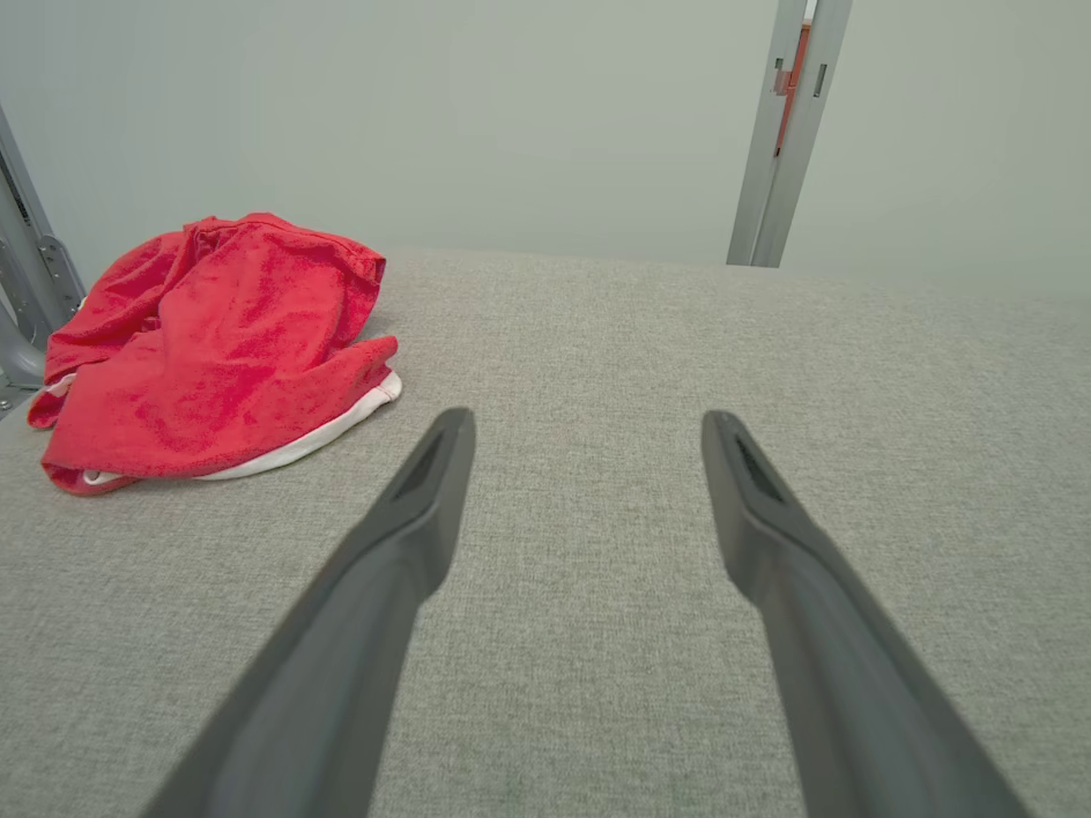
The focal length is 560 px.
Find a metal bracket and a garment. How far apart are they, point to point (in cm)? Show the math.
Metal bracket: pixel (54, 252), depth ≈ 79.4 cm
Garment: pixel (214, 379), depth ≈ 25.6 cm
Offset across the image ≈ 62.4 cm
Depth offset = 79.4 − 25.6 = 53.8 cm
Distance = √(offset across the image² + depth offset²) = √(62.4² + 53.8²) = 82.4 cm
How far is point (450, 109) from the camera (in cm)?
68.0
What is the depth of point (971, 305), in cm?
41.9
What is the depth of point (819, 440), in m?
0.273
